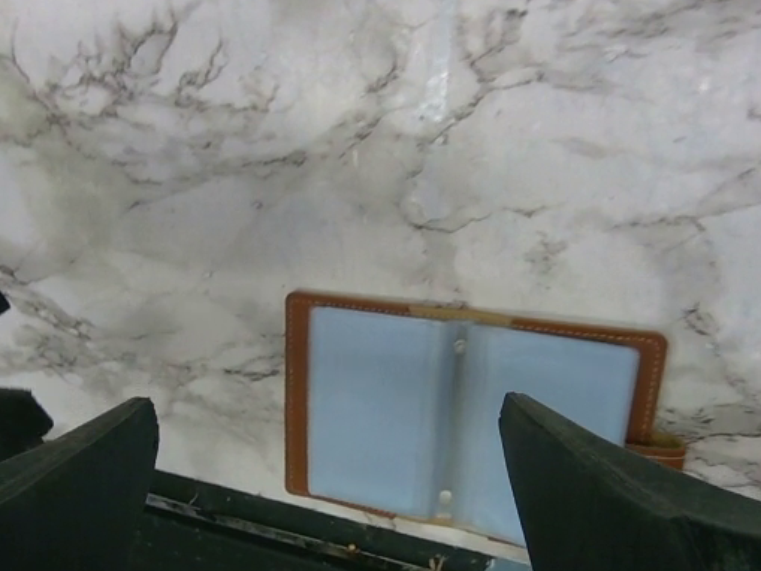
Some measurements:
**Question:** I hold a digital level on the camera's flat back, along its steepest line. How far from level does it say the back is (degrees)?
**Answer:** 19

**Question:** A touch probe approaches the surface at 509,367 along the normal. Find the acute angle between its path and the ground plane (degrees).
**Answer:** 81

